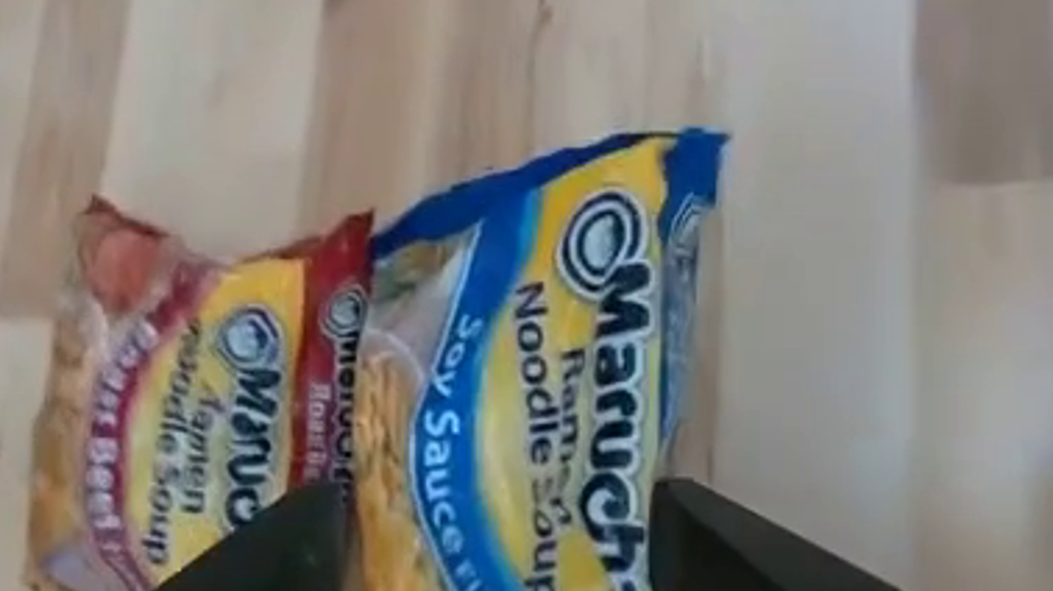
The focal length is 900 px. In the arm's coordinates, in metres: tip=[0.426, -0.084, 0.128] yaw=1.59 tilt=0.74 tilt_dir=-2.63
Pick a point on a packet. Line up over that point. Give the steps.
Packet: pixel (536, 266)
Where the gripper would land: (615, 554)
Error right in the picture ≈ -0.014 m
Error up in the picture ≈ 0.063 m
Picture right, in the arm's axes = (cos(yaw), sin(yaw)) = (cos(1.59), sin(1.59)) = (-0.019, 1.000)
Picture up, in the arm's axes = (-sin(yaw), cos(yaw)) = (-1.000, -0.019)
Move = error right * picture right + error up * picture up = -0.014 * (-0.019, 1.000) + 0.063 * (-1.000, -0.019) = (-0.063, -0.015) m
New position = tip + move = (0.426, -0.084) + (-0.063, -0.015) = (0.363, -0.099) m
Distance to move = sqrt((-0.063)^2 + (-0.015)^2) = 0.065 m
Lined up to begin with (within 0.02 m)? 0.065 >= 0.02, so no
